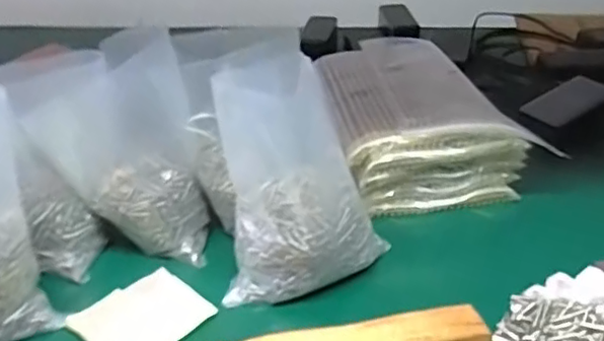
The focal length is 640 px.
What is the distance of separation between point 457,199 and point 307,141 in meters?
0.230

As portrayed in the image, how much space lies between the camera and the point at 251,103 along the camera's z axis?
57.4cm

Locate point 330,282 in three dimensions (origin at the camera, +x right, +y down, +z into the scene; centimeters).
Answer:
(2.8, 10.9, 61.8)

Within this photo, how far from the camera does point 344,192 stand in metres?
0.615

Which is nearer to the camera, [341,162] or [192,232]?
[341,162]

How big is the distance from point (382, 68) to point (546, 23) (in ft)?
1.610

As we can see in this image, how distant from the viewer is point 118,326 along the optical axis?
0.598 metres

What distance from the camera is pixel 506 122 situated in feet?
2.305

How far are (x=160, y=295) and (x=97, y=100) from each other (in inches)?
7.92

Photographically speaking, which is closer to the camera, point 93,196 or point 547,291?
point 547,291

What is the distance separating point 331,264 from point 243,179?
0.117 m

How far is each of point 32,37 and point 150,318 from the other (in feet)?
2.486

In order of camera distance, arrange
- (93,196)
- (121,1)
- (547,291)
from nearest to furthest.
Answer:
(547,291), (93,196), (121,1)

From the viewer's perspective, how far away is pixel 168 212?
656 mm

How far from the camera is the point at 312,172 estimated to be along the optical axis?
0.596 meters

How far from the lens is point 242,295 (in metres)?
0.620

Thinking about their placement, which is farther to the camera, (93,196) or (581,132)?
(581,132)

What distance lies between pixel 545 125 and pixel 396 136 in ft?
0.861

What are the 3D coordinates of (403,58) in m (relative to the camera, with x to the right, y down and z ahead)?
(0.132, -0.145, 0.823)

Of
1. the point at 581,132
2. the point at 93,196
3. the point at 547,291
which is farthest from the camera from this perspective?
the point at 581,132

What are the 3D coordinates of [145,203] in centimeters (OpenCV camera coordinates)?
(-15.8, 3.3, 64.3)

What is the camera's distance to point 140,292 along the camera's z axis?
2.088ft

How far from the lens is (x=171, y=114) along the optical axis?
26.25 inches
